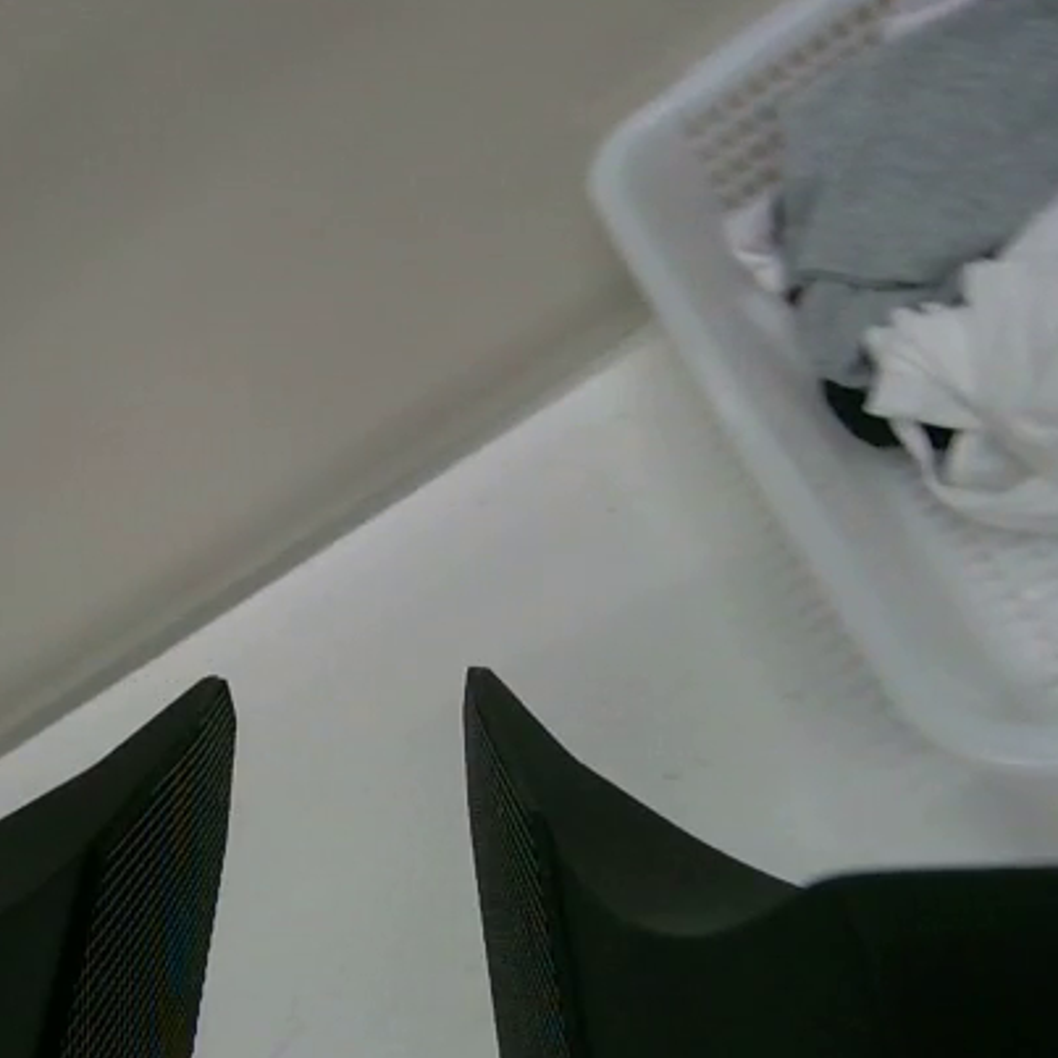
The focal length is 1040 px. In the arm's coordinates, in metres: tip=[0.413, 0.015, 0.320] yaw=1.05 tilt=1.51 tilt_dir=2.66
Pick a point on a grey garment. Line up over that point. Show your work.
Grey garment: pixel (956, 132)
Going straight down, the gripper lands at: (885, 1034)
Gap right in the image ≈ 0.136 m
Gap up in the image ≈ 0.304 m
Image right, in the arm's axes = (cos(yaw), sin(yaw)) = (cos(1.05), sin(1.05)) = (0.498, 0.867)
Image up, in the arm's axes = (-sin(yaw), cos(yaw)) = (-0.867, 0.498)
Move = gap right × image right + gap up × image up = 0.136 × (0.498, 0.867) + 0.304 × (-0.867, 0.498) = (-0.196, 0.269) m
Goal = tip + move = (0.413, 0.015) + (-0.196, 0.269) = (0.217, 0.284) m
Distance to move = √((-0.196)² + 0.269²) = 0.333 m
Lined up before the move (within 0.02 m)? 0.333 ≥ 0.02, so no
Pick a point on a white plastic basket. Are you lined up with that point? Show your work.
White plastic basket: pixel (799, 489)
Going straight down, the gripper lands at: (885, 1034)
Gap right in the image ≈ 0.041 m, ignoring height (the point only appears left of the landing spot because of the viewpoint)
Gap up in the image ≈ 0.146 m
Image right, in the arm's axes = (cos(yaw), sin(yaw)) = (cos(1.05), sin(1.05)) = (0.498, 0.867)
Image up, in the arm's axes = (-sin(yaw), cos(yaw)) = (-0.867, 0.498)
Move = gap right × image right + gap up × image up = 0.041 × (0.498, 0.867) + 0.146 × (-0.867, 0.498) = (-0.106, 0.108) m
Goal = tip + move = (0.413, 0.015) + (-0.106, 0.108) = (0.307, 0.123) m
Distance to move = √((-0.106)² + 0.108²) = 0.151 m
Lined up (within 0.02 m)? 0.151 ≥ 0.02, so no
